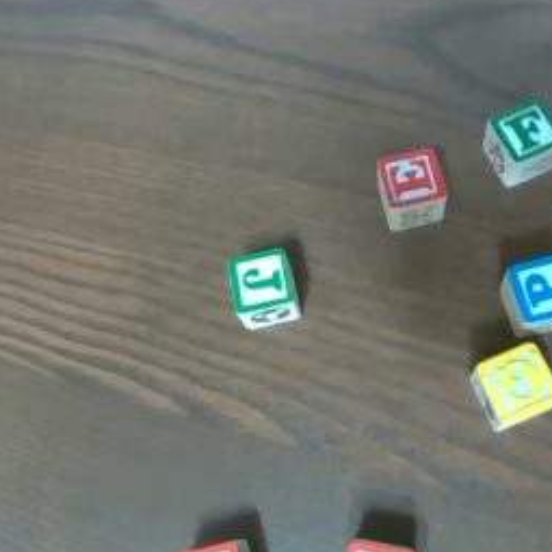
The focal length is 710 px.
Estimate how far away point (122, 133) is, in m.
0.437
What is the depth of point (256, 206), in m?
0.406
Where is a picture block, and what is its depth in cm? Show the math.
Position in the image: (410, 169)
Edge pixels: (404, 155), (421, 224)
Size in the image = √((421 − 404)² + (224 − 155)²) = 71 px
Real size ≈ 3.8 cm
Depth = focal length × real size ÷ size in the image = 710 × 3.8 ÷ 71 = 38.0 cm
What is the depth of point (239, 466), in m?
0.358
